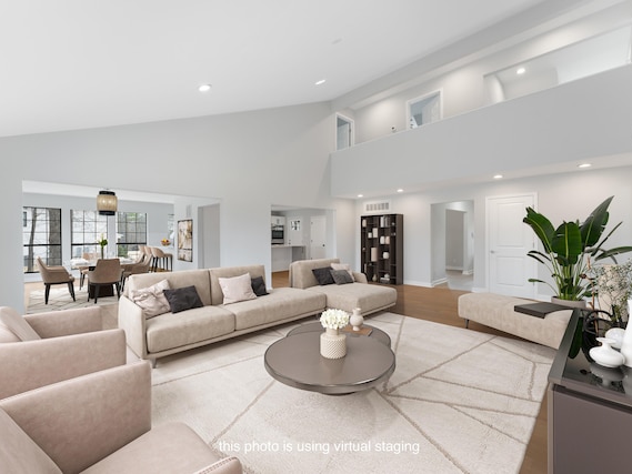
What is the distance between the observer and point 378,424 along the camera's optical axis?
206 centimetres

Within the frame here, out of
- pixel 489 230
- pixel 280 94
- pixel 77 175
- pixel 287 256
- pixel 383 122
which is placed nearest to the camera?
pixel 77 175

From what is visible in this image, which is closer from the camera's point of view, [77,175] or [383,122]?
[77,175]

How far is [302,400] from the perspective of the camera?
236 centimetres

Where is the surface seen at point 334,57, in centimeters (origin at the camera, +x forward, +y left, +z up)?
(446, -28, 266)

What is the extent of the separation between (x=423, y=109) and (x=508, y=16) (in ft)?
8.76

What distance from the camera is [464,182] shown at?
6282 mm

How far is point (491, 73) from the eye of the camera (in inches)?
240

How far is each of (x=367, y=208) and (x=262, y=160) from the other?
11.4 ft

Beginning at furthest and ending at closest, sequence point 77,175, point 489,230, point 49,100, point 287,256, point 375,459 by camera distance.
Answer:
point 287,256
point 489,230
point 77,175
point 49,100
point 375,459

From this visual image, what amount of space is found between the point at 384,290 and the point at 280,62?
3.54 metres

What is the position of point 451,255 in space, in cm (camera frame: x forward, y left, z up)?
(1014, -458, -64)

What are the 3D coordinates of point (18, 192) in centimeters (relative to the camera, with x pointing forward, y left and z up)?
(391, 381, 57)

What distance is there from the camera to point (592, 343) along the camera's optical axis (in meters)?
1.83

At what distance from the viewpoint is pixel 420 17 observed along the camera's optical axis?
435 cm

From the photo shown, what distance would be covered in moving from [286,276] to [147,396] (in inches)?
313

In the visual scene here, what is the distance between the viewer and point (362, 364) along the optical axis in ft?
7.33

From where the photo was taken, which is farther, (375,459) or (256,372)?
(256,372)

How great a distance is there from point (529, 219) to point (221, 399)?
12.0 ft

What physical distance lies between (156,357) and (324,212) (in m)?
7.50

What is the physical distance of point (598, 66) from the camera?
5.97m

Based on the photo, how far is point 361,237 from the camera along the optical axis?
8.65m
